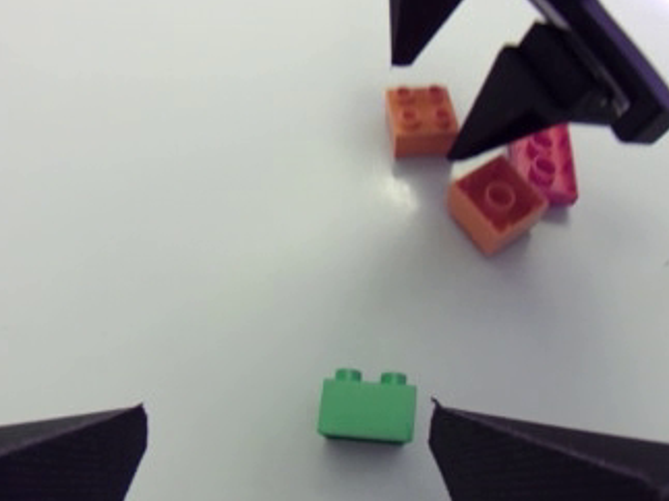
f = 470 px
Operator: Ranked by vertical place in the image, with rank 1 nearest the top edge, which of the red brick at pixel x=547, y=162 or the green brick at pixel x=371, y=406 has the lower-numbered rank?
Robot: the red brick
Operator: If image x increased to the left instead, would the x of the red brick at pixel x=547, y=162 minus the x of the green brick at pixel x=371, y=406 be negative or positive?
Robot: negative
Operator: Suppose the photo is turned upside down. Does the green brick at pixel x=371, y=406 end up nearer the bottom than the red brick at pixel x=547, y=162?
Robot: no
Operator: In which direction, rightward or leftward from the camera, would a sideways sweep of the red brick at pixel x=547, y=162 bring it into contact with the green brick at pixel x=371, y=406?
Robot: leftward
